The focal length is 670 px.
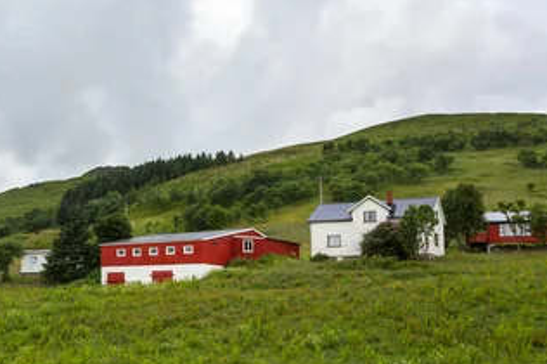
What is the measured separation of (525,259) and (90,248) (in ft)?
135

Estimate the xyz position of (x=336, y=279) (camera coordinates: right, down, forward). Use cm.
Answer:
(384, 612, 4207)

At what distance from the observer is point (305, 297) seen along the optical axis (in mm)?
34543

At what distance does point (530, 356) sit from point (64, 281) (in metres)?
53.1

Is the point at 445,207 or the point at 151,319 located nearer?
the point at 151,319

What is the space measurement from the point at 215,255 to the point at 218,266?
101 cm

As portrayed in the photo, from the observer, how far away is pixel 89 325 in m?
30.1

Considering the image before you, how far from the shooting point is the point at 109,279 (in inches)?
2482

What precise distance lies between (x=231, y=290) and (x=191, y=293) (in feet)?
8.60

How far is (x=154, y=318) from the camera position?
30.3m

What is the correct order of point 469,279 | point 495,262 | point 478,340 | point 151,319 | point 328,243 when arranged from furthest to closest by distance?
point 328,243 → point 495,262 → point 469,279 → point 151,319 → point 478,340

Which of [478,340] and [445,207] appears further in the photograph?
[445,207]

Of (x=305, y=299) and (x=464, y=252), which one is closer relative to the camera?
(x=305, y=299)

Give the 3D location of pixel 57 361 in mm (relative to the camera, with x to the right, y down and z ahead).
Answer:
(-7407, 6187, 21970)

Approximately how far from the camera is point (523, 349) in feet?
77.5

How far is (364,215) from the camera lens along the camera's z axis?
6450 cm

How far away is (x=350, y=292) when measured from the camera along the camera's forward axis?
118 feet

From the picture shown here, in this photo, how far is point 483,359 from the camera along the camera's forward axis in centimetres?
2242

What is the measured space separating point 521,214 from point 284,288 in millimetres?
44111

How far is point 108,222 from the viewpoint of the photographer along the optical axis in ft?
253

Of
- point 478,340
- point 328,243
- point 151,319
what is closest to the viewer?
point 478,340

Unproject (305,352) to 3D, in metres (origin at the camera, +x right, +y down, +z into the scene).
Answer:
(1.13, 6.15, 24.04)

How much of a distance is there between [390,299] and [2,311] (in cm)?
2023
